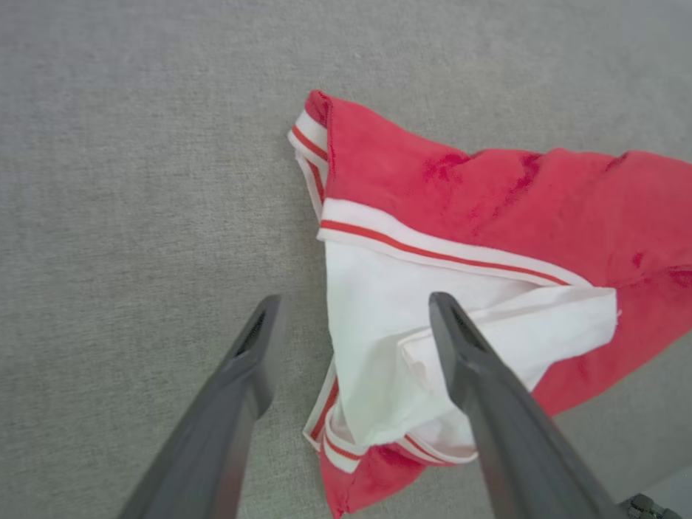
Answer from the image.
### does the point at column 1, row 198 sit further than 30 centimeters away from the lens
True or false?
False

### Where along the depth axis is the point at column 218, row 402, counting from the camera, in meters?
0.074 meters

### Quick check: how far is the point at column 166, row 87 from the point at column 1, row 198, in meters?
0.103 meters

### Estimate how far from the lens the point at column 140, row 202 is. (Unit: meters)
0.193 meters

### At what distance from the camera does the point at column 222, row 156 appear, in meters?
0.209 meters

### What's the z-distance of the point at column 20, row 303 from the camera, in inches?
6.7 inches

